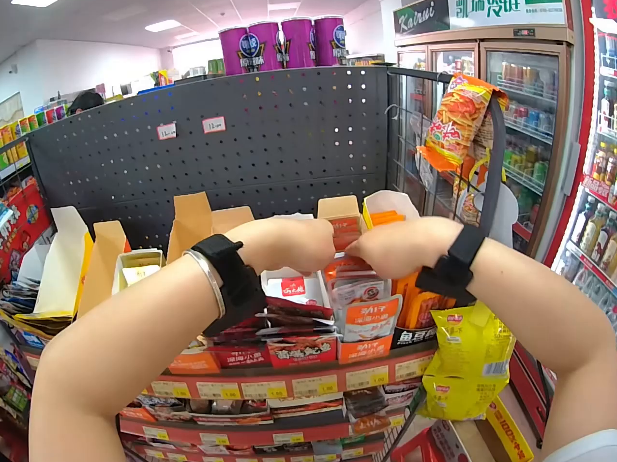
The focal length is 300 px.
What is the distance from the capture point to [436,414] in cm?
36.3

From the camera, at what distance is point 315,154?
509 millimetres

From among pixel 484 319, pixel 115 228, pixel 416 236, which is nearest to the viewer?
pixel 416 236

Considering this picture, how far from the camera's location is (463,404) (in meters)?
0.341

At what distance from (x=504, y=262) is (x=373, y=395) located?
40.4cm

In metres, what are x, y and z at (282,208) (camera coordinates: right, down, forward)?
(-0.050, -0.043, 0.556)

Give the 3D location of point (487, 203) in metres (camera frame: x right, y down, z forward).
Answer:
(0.189, -0.026, 0.271)

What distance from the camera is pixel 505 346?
0.288 meters

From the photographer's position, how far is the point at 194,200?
466mm

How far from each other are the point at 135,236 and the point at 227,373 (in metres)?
0.369

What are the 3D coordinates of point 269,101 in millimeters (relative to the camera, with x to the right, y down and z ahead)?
(-62, -209, 446)

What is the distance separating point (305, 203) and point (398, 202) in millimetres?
171

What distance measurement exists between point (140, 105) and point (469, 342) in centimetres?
60.8

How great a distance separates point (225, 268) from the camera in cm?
20.9

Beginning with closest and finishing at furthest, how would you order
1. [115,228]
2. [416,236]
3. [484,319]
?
[416,236] → [484,319] → [115,228]

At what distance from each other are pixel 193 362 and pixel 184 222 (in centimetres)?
24.0

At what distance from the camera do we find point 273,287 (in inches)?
18.54

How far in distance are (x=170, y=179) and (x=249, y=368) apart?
1.171ft

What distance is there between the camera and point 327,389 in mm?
374

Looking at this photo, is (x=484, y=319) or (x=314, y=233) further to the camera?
(x=484, y=319)

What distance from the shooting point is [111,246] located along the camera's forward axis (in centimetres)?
43.5
